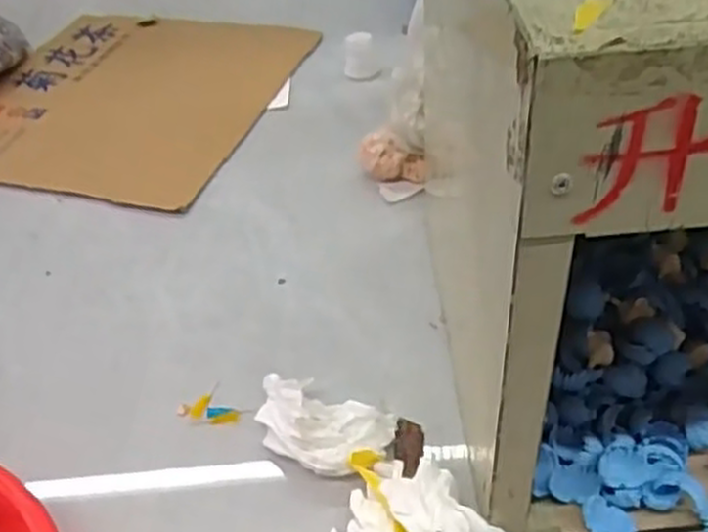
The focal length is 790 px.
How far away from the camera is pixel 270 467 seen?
455mm

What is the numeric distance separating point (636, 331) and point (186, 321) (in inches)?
11.76

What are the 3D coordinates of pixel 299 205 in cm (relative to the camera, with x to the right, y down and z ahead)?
(-4.5, -5.0, 64.9)

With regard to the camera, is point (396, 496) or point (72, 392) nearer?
point (396, 496)

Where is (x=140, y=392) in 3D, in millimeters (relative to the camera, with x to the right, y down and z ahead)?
(-137, 81, 506)

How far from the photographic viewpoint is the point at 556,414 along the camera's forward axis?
0.44 meters

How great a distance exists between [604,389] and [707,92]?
242 mm

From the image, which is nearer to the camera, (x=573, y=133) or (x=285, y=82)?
(x=573, y=133)

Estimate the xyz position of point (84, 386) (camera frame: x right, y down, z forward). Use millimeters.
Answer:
(-175, 79, 513)

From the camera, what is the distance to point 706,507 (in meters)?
0.39

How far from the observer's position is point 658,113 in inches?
9.78

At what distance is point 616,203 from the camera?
0.887 ft

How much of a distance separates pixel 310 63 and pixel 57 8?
352 mm

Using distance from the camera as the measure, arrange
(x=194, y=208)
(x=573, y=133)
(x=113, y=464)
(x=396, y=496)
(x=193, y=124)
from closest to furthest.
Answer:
(x=573, y=133) → (x=396, y=496) → (x=113, y=464) → (x=194, y=208) → (x=193, y=124)

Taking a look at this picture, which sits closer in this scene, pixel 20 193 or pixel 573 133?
pixel 573 133

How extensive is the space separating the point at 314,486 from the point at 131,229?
11.56 inches

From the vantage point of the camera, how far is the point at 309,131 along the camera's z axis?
732mm

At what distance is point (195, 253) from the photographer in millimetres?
607

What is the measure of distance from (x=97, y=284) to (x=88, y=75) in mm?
342

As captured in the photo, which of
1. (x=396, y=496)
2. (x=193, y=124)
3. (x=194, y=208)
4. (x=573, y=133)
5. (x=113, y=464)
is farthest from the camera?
(x=193, y=124)

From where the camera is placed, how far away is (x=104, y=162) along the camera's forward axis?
704 mm

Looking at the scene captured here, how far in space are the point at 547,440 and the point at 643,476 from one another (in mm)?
53

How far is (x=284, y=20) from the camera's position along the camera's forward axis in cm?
90.5
